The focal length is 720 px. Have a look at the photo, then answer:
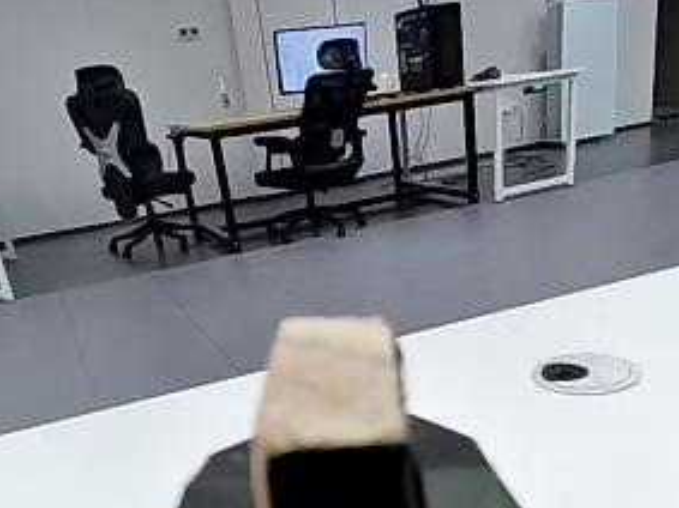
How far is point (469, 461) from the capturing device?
7.6 centimetres

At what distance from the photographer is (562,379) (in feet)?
1.488

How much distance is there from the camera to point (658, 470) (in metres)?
0.340

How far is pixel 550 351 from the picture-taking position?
501 millimetres

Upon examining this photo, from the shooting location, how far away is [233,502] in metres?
0.072

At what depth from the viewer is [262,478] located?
0.204 feet

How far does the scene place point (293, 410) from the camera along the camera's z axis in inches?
2.64
